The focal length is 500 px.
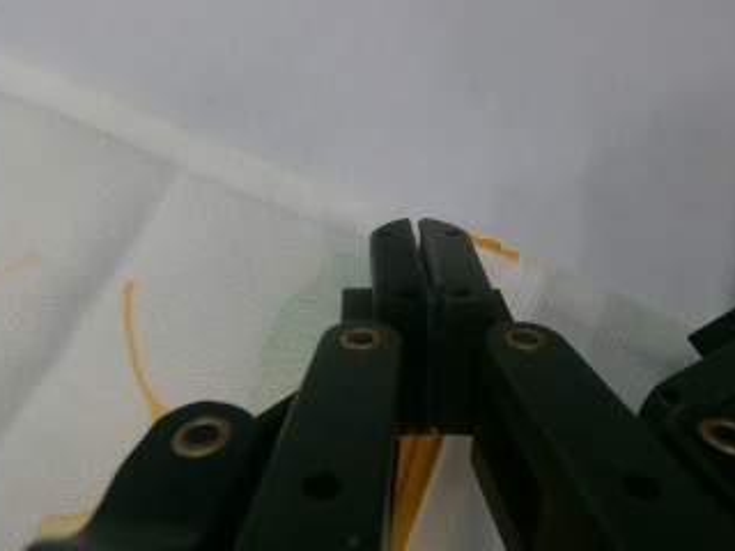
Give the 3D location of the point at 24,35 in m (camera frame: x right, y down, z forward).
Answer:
(-0.093, -0.065, 0.136)

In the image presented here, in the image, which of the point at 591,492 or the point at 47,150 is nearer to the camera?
the point at 591,492

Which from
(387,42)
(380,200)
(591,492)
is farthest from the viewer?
(387,42)

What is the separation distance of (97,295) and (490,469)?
0.088 meters

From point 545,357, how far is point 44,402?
0.095 meters

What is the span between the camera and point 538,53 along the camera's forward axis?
14.4cm

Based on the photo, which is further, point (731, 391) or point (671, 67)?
point (671, 67)

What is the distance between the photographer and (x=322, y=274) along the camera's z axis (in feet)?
0.371

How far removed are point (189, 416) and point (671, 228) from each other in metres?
0.119

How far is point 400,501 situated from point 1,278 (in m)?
0.097

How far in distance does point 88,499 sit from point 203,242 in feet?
0.183

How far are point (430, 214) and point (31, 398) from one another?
9.4 cm

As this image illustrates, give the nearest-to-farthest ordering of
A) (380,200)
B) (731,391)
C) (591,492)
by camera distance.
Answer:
(591,492) < (731,391) < (380,200)

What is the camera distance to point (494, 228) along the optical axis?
0.120 m

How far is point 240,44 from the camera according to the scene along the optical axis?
13.9 centimetres

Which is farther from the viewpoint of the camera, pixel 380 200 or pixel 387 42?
pixel 387 42

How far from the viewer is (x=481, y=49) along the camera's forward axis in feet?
0.472

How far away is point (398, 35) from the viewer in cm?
14.4

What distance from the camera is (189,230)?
116mm

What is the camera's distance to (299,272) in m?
0.113

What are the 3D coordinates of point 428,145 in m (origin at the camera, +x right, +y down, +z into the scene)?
(0.016, -0.034, 0.129)

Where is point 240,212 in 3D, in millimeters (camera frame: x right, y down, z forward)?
(-30, -15, 118)

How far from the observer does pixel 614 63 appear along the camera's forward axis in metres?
0.145
